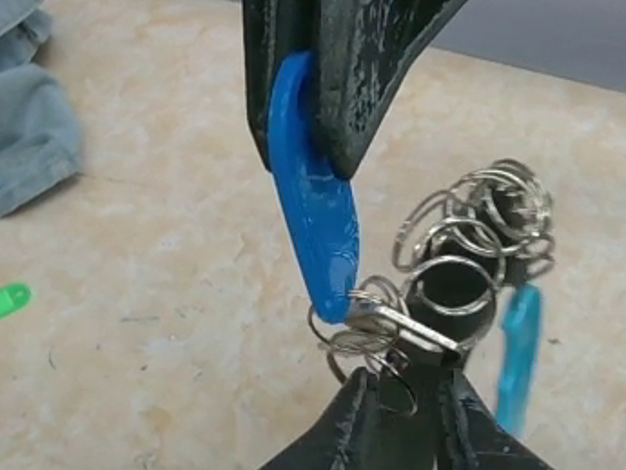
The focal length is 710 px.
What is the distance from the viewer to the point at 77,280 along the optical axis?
1.623ft

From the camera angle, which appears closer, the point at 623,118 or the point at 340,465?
the point at 340,465

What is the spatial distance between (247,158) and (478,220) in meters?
0.44

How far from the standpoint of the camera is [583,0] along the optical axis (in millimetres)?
640

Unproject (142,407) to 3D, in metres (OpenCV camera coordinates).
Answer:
(-0.097, 0.100, 0.417)

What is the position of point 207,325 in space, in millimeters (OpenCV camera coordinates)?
(-65, 58, 455)

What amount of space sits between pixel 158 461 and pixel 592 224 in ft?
1.07

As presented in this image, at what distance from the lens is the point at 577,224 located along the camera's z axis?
488 mm

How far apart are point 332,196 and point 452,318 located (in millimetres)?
41

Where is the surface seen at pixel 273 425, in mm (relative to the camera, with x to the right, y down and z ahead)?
(-22, 108, 399)

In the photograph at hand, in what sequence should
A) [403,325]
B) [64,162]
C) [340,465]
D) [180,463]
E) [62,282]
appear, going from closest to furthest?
[340,465], [403,325], [180,463], [62,282], [64,162]

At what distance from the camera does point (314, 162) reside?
0.343ft

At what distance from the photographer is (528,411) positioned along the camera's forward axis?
387mm

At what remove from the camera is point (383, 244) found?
492 millimetres

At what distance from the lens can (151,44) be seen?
0.70 m

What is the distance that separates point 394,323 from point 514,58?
2.089 ft

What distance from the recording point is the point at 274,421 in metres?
0.40

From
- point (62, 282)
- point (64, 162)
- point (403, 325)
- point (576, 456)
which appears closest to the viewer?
point (403, 325)

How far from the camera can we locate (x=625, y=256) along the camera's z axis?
1.518 ft

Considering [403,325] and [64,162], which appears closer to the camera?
[403,325]

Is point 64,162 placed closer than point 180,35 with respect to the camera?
Yes

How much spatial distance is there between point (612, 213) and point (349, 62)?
447mm

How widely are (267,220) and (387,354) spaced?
0.38m
